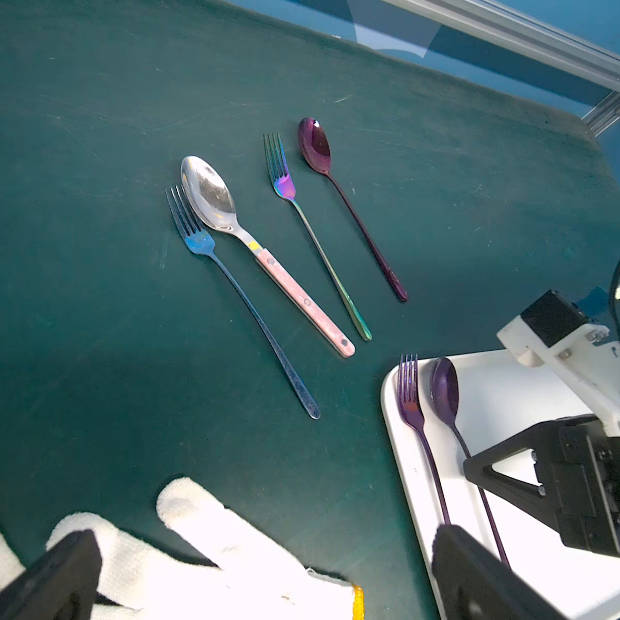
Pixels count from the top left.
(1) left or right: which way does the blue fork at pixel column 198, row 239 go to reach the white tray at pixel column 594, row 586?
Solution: Right.
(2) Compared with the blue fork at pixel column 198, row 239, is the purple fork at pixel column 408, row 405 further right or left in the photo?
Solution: Right.
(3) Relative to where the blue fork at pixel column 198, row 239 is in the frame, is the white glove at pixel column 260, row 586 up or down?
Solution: Down.
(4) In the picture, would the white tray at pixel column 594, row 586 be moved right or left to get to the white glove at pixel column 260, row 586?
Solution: Left.
